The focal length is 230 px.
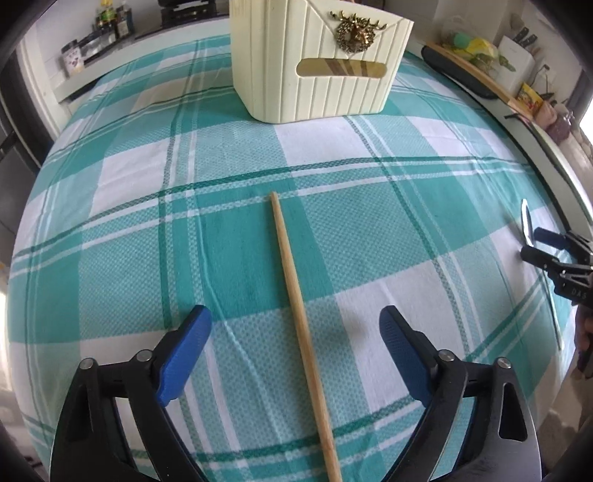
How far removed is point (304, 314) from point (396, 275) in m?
0.07

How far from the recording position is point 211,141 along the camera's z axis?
17.7 cm

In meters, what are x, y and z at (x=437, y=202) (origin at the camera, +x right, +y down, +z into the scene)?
(0.123, -0.038, 0.168)

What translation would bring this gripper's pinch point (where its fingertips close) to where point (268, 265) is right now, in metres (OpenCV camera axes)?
(-0.015, -0.023, 0.002)

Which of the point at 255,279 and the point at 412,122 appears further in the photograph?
the point at 412,122

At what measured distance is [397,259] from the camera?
14.0cm

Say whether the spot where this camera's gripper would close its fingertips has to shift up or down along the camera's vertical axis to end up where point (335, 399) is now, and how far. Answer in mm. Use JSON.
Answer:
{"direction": "down", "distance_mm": 47}

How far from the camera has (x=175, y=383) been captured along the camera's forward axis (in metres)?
0.07

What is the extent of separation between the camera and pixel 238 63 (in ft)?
0.57

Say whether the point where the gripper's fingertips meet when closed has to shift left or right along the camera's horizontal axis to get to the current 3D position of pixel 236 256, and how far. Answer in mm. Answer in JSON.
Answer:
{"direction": "left", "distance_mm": 34}

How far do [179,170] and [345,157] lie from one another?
137 millimetres

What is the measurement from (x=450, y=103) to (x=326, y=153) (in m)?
0.35

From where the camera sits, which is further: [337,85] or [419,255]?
[337,85]

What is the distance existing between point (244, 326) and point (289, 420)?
0.191 ft

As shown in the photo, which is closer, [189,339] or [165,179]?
[189,339]

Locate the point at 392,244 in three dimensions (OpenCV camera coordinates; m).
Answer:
(0.066, -0.001, 0.145)

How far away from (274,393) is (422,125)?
1.026 ft

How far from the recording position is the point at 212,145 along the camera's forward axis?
174 mm

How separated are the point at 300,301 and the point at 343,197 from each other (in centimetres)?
8.2

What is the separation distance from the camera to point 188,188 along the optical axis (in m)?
0.15

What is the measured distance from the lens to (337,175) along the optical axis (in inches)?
6.62

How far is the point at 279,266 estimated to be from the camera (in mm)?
133

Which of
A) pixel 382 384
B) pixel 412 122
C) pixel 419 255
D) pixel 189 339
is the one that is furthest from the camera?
pixel 412 122

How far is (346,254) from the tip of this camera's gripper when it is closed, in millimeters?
45

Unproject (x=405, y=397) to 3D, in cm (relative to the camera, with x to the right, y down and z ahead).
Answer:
(6.5, 8.9, 10.1)

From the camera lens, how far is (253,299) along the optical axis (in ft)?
0.40

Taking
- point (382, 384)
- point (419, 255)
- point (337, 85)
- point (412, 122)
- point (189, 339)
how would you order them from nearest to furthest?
point (189, 339)
point (382, 384)
point (419, 255)
point (337, 85)
point (412, 122)
